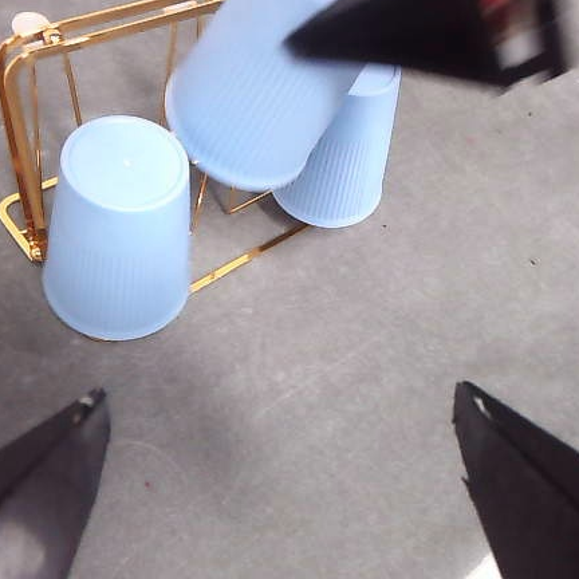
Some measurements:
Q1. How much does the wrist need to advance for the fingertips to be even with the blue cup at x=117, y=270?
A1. 174 mm

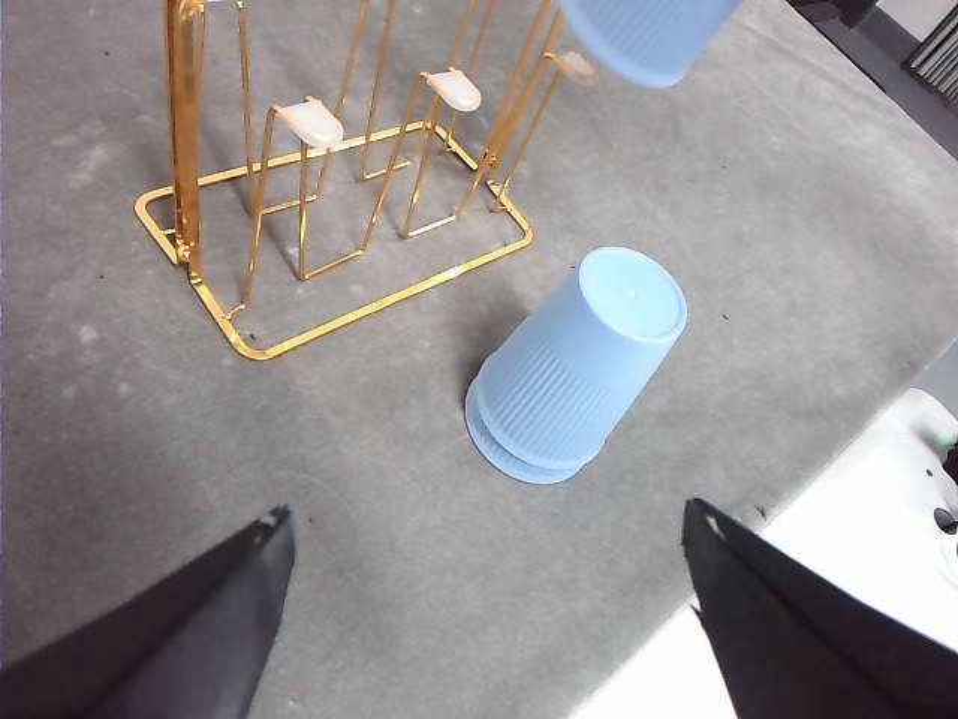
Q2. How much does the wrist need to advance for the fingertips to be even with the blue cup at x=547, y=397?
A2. 207 mm

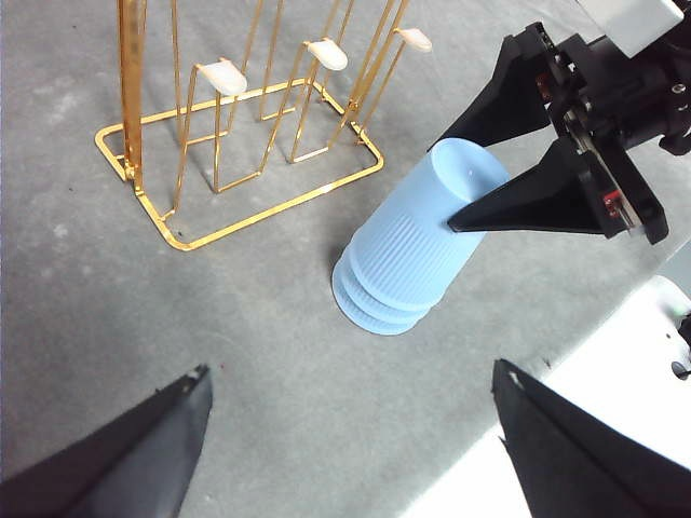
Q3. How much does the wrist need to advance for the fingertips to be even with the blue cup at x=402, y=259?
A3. 201 mm

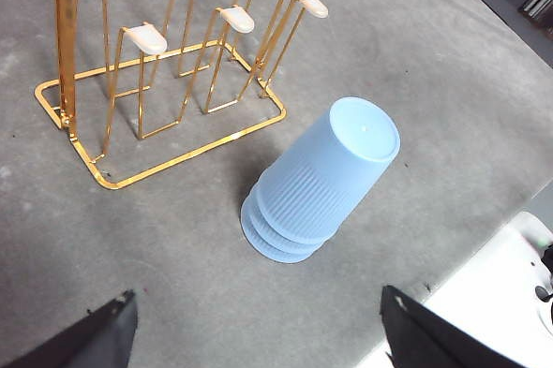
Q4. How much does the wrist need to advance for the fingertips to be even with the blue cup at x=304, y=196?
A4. 200 mm

